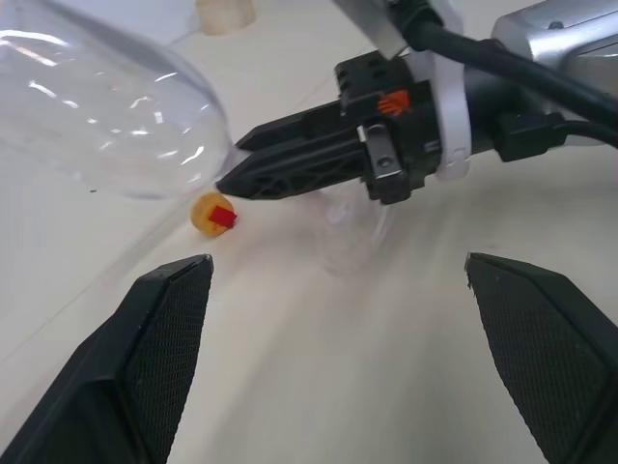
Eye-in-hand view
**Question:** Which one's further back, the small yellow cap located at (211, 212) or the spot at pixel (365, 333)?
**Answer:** The small yellow cap located at (211, 212)

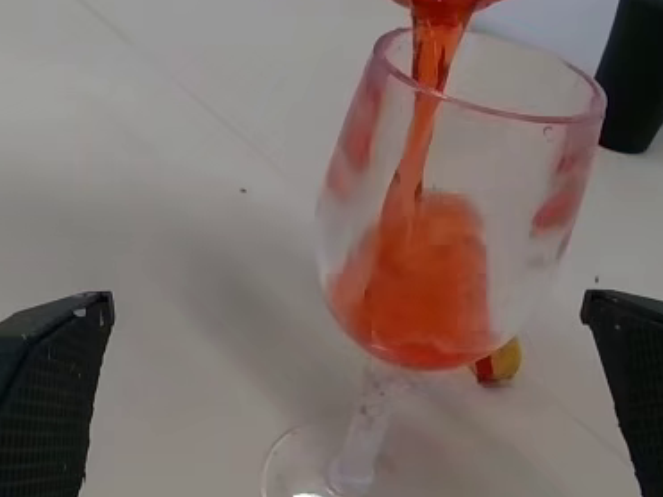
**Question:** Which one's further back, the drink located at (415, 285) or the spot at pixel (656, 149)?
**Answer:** The spot at pixel (656, 149)

